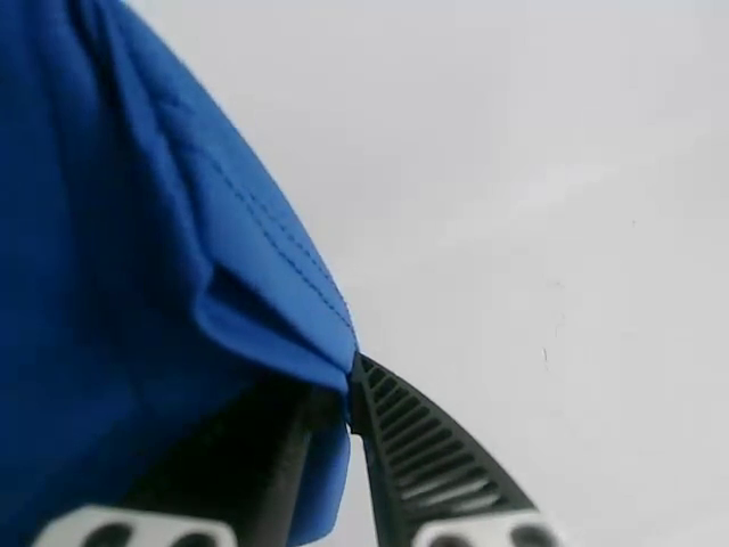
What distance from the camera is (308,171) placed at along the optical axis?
0.47 m

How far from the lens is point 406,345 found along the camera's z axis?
0.47 metres

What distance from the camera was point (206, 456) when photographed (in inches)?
3.54

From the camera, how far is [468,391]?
1.560ft

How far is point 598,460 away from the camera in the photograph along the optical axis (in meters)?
0.48

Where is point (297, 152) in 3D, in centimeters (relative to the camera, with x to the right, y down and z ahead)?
(-7.1, -11.2, 47.0)

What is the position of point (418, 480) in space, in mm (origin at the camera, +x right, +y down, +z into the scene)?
(7, 34, 86)

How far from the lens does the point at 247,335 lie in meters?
0.12

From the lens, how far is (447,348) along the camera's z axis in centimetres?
47.2

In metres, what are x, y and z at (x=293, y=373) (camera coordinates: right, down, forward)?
(-0.020, 0.024, 0.122)

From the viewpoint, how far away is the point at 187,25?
453 millimetres

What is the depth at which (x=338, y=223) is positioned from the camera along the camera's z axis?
47.6cm
